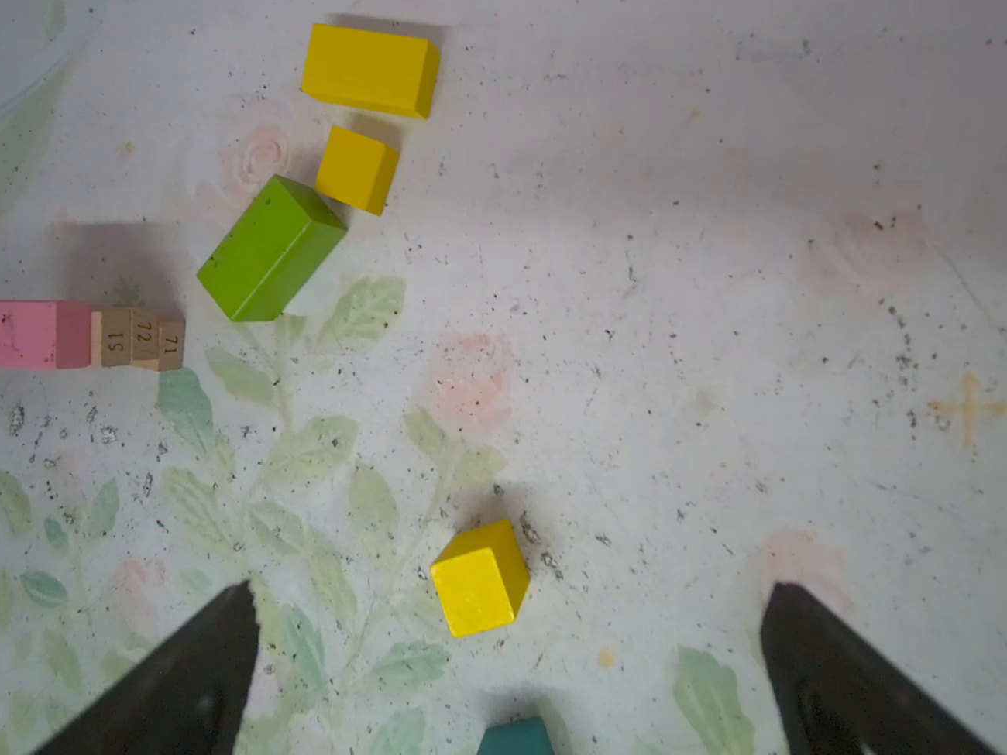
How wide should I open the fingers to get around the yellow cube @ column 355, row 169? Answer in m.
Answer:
0.03 m
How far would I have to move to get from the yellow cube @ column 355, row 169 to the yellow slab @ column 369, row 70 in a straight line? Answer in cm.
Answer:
4 cm
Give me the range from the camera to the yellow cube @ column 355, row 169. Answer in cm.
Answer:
24 cm
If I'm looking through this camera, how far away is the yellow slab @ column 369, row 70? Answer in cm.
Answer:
24 cm
